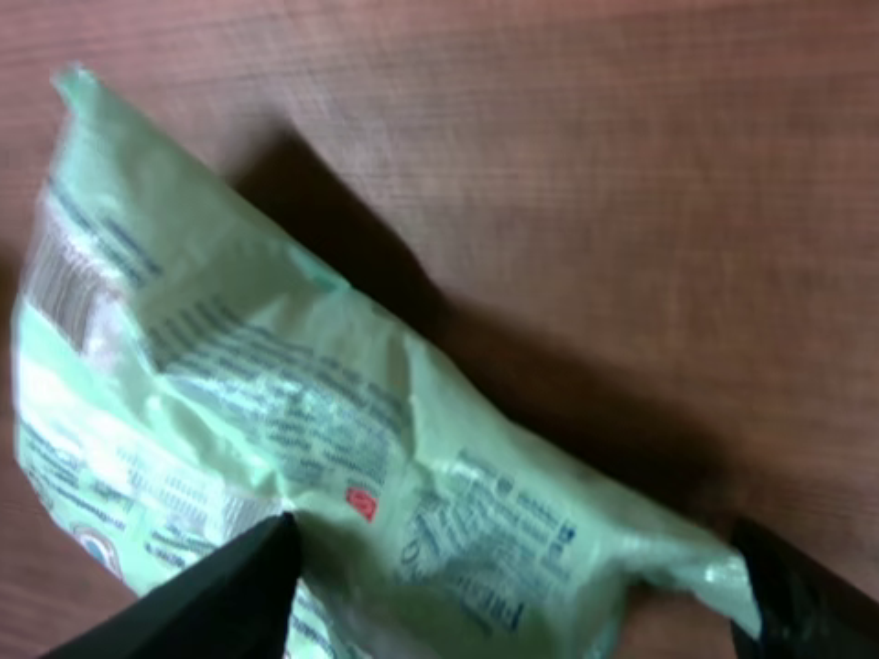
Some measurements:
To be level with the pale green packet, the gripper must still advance 0.7 cm.
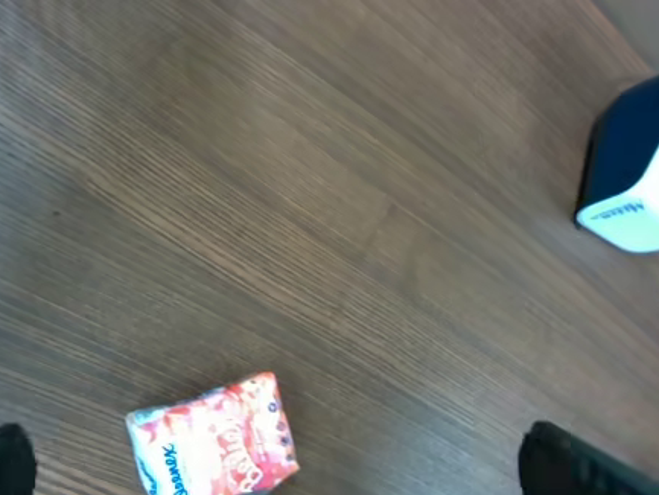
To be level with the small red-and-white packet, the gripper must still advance 9.9 cm.
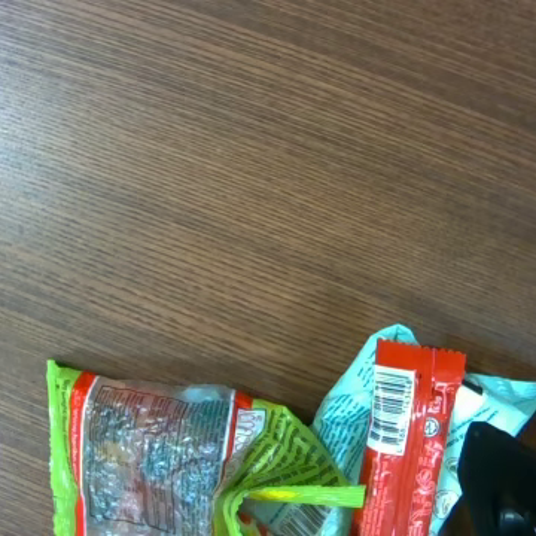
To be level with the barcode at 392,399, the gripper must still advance 7.7 cm.
